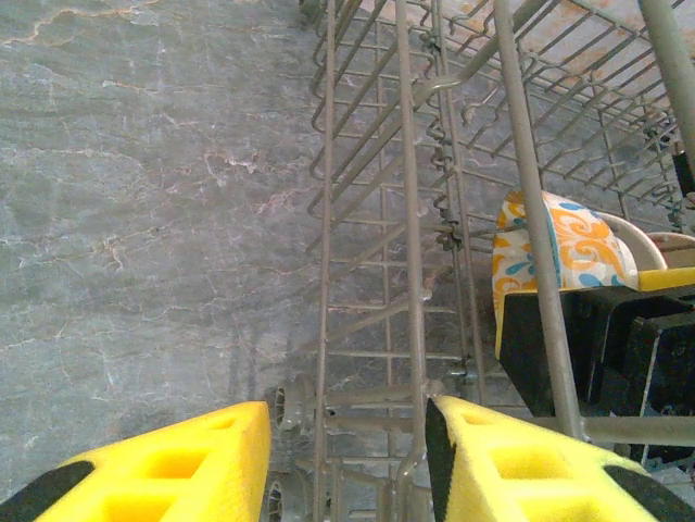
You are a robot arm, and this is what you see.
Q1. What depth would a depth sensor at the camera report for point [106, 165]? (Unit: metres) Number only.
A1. 0.268

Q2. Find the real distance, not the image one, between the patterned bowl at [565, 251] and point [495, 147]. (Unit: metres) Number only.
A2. 0.252

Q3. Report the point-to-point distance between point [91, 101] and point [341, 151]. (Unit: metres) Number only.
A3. 0.179

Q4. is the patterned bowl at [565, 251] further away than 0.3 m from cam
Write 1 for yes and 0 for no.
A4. 0

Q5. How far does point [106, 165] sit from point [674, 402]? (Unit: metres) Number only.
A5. 0.309

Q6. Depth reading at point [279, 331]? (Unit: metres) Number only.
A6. 0.277

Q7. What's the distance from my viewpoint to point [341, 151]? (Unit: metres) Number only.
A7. 0.348

